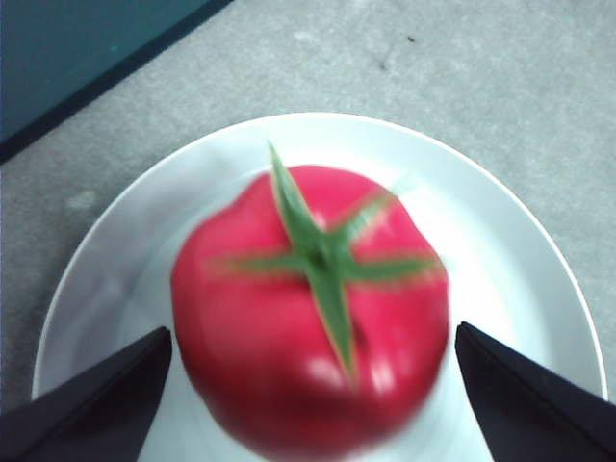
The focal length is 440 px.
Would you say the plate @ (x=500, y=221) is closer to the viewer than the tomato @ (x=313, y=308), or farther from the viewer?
farther
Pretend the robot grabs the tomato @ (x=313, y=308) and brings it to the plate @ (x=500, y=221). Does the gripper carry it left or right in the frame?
right
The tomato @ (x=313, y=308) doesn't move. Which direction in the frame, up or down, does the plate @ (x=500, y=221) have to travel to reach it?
down
